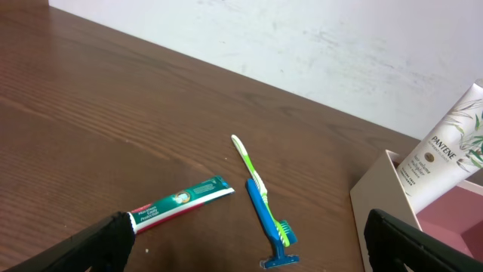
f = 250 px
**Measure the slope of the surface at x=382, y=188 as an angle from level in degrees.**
90

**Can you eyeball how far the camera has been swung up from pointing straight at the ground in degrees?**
54

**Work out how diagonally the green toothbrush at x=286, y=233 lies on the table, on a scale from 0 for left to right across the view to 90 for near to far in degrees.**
46

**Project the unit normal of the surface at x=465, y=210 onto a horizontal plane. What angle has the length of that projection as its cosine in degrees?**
1

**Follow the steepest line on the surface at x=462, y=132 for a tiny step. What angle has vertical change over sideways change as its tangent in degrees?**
71

